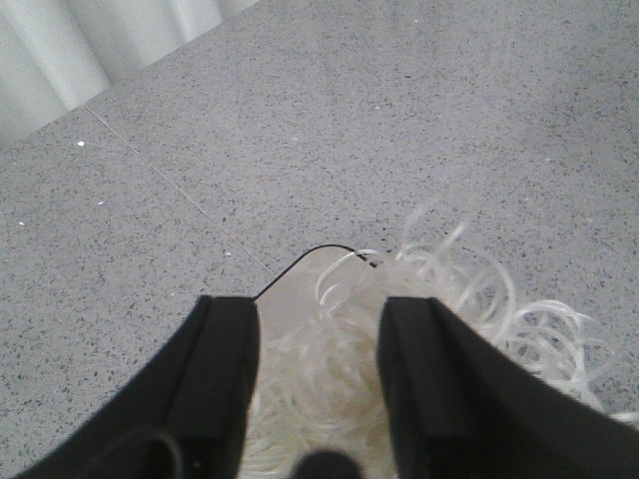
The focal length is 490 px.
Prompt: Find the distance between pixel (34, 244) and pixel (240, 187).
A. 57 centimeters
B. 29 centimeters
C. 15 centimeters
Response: C. 15 centimeters

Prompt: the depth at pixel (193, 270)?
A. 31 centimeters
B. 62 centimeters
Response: A. 31 centimeters

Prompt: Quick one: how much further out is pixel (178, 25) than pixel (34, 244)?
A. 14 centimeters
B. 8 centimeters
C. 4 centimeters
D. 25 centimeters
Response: A. 14 centimeters

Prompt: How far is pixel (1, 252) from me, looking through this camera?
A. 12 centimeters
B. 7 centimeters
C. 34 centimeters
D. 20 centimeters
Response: C. 34 centimeters

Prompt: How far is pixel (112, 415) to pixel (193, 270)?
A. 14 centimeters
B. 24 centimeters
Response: B. 24 centimeters

